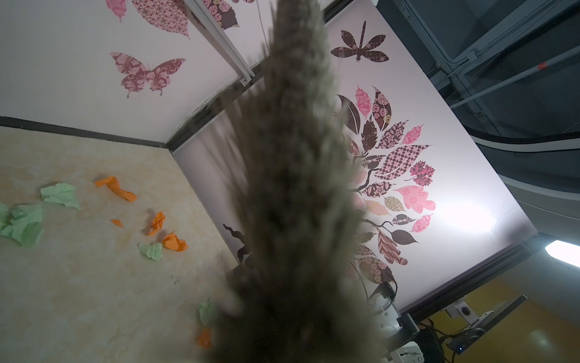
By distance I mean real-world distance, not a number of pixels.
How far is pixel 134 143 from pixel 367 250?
2.925ft

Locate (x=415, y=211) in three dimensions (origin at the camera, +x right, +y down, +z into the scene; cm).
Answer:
(44.7, 13.0, 74.0)

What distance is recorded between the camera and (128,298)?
39.2 centimetres

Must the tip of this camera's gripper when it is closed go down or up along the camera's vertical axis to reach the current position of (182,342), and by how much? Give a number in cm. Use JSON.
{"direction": "down", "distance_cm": 28.7}

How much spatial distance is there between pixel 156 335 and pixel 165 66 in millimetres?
606

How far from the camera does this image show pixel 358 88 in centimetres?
76.0

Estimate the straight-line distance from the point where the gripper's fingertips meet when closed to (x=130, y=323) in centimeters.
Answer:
45.9

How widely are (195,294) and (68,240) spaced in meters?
0.29

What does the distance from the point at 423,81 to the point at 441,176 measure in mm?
324

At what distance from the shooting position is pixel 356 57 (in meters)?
0.76

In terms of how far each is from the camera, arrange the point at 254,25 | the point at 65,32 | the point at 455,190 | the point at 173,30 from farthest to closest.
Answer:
1. the point at 455,190
2. the point at 254,25
3. the point at 173,30
4. the point at 65,32

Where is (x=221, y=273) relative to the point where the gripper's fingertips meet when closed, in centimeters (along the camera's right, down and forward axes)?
(-22.9, 24.9, 55.7)

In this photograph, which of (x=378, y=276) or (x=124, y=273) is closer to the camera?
(x=124, y=273)

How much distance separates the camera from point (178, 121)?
79.2cm

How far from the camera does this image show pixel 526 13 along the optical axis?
71.45 inches

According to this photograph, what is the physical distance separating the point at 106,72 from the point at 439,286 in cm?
117.9

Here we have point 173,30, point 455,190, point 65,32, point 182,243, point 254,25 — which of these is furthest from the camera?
point 455,190

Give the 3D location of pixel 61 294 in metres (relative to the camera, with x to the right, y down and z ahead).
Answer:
(-0.365, 0.179, 0.319)

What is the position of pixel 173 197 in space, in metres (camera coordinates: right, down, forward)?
(-0.388, 0.074, 0.658)

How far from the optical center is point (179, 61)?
578mm

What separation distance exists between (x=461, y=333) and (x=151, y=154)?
3.506ft

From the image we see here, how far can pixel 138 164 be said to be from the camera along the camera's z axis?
0.61 m

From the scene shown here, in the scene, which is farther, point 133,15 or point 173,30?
point 173,30

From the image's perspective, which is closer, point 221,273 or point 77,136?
point 77,136

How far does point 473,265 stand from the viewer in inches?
28.18

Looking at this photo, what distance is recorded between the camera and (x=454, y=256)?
2.375ft

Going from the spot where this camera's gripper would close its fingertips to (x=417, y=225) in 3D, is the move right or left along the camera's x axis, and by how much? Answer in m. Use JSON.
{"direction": "right", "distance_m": 0.457}
